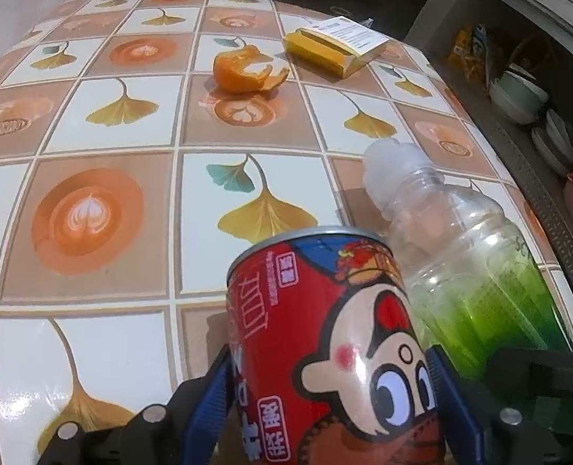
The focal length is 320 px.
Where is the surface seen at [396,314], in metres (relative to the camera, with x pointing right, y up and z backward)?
(0.032, -0.024, -0.088)

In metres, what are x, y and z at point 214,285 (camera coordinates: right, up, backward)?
(-0.034, -0.024, -0.146)

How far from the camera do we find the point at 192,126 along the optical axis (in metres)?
0.20

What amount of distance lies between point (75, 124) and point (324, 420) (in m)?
0.23

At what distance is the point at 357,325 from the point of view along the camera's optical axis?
0.08m

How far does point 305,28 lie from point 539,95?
30.00 inches

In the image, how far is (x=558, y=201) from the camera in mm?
556

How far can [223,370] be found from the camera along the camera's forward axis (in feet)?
0.32

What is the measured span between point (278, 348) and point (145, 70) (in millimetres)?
258

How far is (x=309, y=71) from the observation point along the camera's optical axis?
287mm

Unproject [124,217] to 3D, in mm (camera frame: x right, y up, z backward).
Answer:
(-85, 10, -154)

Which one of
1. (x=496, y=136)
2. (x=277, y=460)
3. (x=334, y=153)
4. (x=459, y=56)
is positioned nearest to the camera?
(x=277, y=460)

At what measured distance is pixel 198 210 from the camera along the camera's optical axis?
0.549ft

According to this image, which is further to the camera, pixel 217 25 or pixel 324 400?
pixel 217 25

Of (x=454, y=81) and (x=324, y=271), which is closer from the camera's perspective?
(x=324, y=271)

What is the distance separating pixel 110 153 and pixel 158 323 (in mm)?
113

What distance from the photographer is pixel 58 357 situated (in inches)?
4.17

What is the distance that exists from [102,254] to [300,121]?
0.17m

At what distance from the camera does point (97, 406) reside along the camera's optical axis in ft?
0.33

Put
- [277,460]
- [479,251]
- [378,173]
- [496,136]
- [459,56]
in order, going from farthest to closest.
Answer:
[459,56]
[496,136]
[378,173]
[479,251]
[277,460]

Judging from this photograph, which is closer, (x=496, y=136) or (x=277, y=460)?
(x=277, y=460)

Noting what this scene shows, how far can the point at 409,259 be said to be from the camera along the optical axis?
0.13 meters

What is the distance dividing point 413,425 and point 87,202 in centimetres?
17.9
